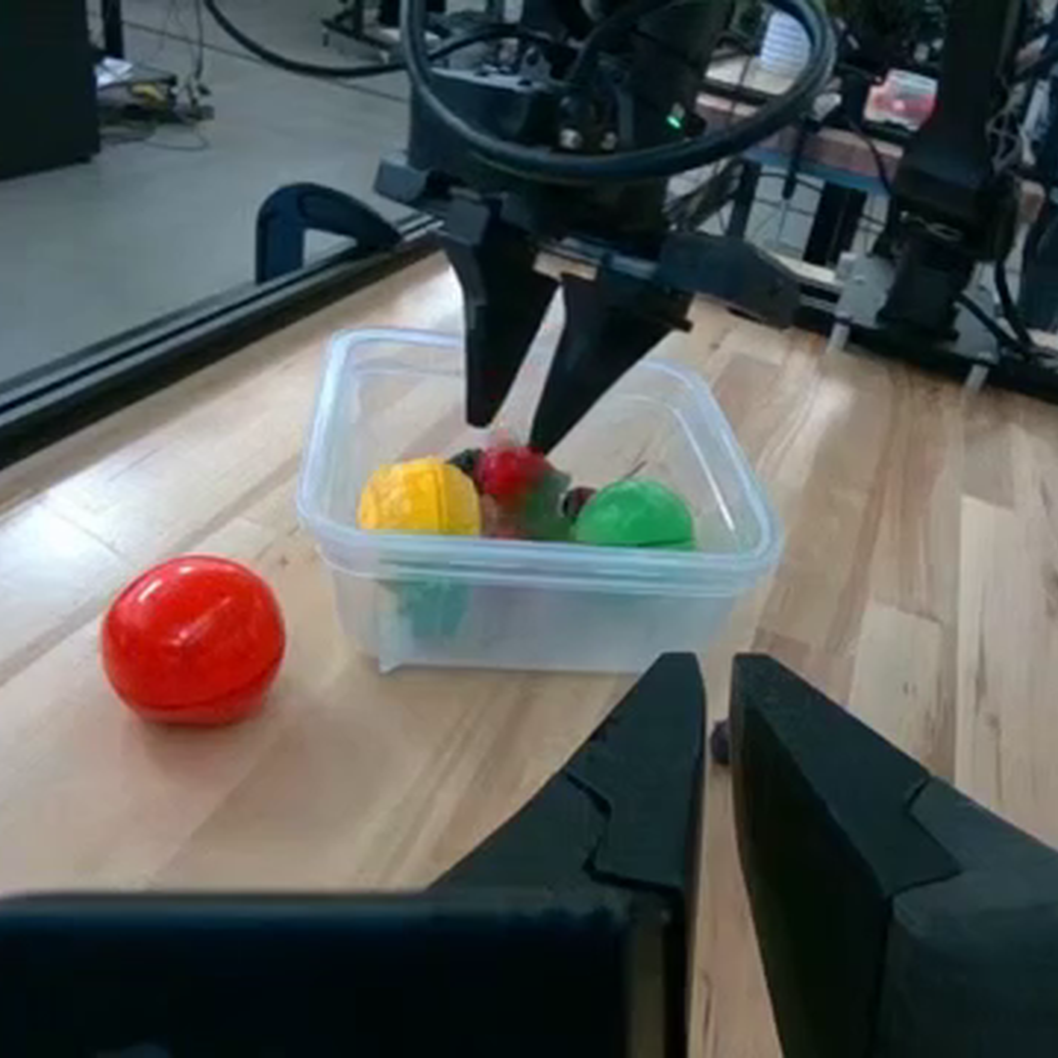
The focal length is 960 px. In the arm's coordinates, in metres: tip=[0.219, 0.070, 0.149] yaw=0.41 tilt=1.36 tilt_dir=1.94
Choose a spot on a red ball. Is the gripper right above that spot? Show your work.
Red ball: at (189, 627)
Where the gripper would land: below the picture
Offset right in the picture ≈ -0.124 m
Offset up in the picture ≈ 0.139 m
Picture right, in the arm's axes = (cos(yaw), sin(yaw)) = (cos(0.41), sin(0.41)) = (0.917, 0.399)
Picture up, in the arm's axes = (-sin(yaw), cos(yaw)) = (-0.399, 0.917)
Move = offset right × picture right + offset up × picture up = -0.124 × (0.917, 0.399) + 0.139 × (-0.399, 0.917) = (-0.169, 0.078) m
Goal = tip + move = (0.219, 0.070) + (-0.169, 0.078) = (0.050, 0.148) m
Length of the move = √((-0.169)² + 0.078²) = 0.186 m
Lined up (within 0.02 m)? 0.186 ≥ 0.02, so no
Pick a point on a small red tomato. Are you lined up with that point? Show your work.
Small red tomato: at (509, 468)
Where the gripper would land: below the picture
Offset right in the picture ≈ -0.044 m
Offset up in the picture ≈ 0.244 m
Picture right, in the arm's axes = (cos(yaw), sin(yaw)) = (cos(0.41), sin(0.41)) = (0.917, 0.399)
Picture up, in the arm's axes = (-sin(yaw), cos(yaw)) = (-0.399, 0.917)
Move = offset right × picture right + offset up × picture up = -0.044 × (0.917, 0.399) + 0.244 × (-0.399, 0.917) = (-0.138, 0.206) m
Goal = tip + move = (0.219, 0.070) + (-0.138, 0.206) = (0.081, 0.276) m
Length of the move = √((-0.138)² + 0.206²) = 0.248 m
Lined up (within 0.02 m)? 0.248 ≥ 0.02, so no
